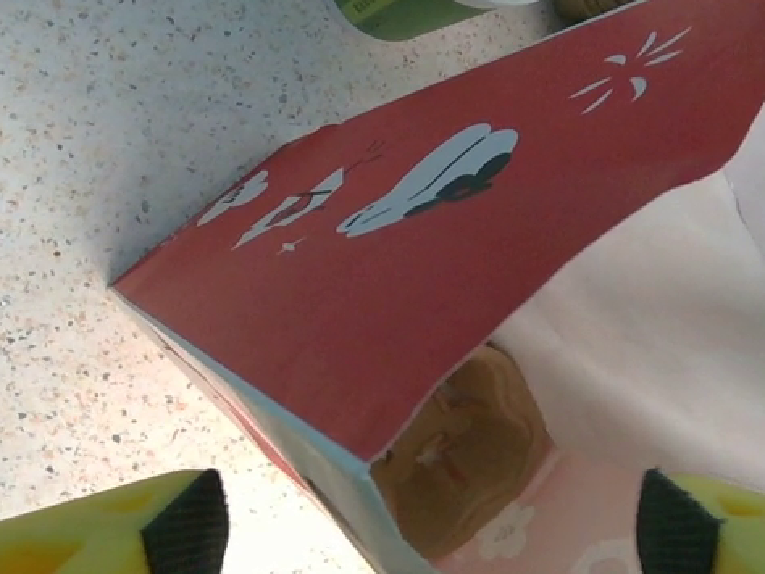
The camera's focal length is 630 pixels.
**Question:** What's the distance between the gripper's fingertips and the red paper gift bag at (520, 210)?
[a] 0.02 m
[b] 0.10 m
[c] 0.05 m
**Answer:** c

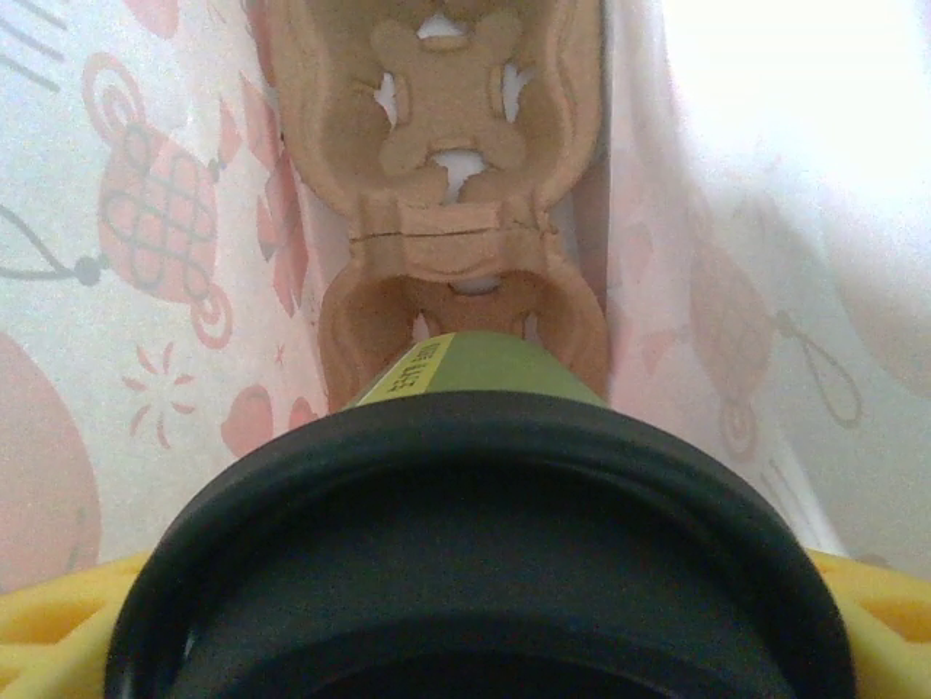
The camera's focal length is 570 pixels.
**Question:** What's the distance between the gripper's fingertips and the cup?
[a] 0.02 m
[b] 0.08 m
[c] 0.14 m
[d] 0.04 m
**Answer:** d

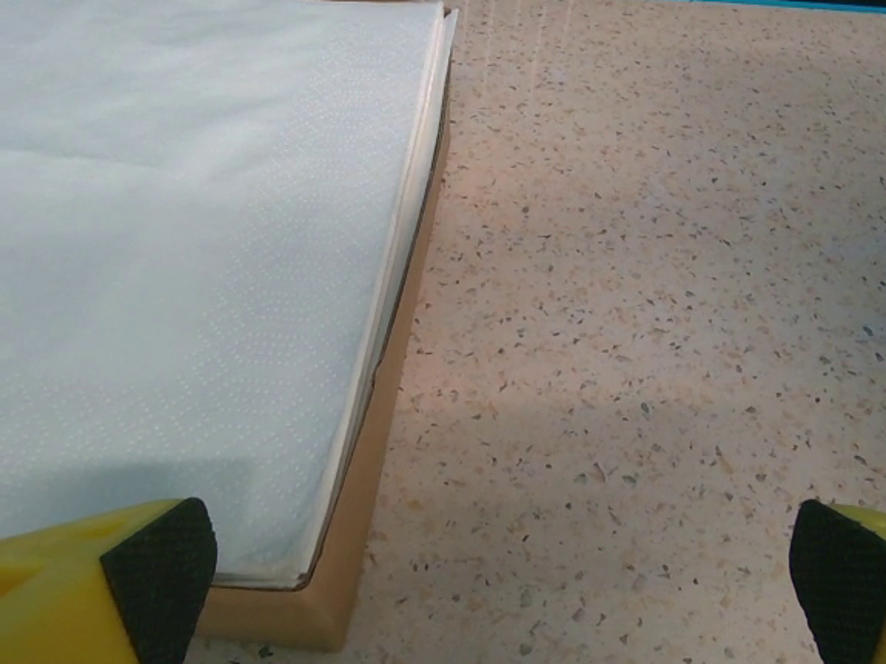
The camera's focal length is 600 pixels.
**Question:** What's the distance between the gripper's fingertips and the napkins at (170, 254)?
[a] 0.20 m
[b] 0.10 m
**Answer:** b

